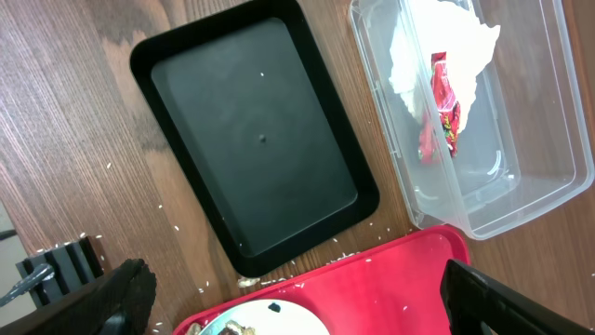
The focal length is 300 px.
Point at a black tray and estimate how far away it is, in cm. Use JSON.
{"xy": [230, 73], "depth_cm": 34.5}
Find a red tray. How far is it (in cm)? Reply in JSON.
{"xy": [370, 293], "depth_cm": 40.1}
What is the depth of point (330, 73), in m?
0.374
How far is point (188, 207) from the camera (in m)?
0.343
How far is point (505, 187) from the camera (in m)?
0.429
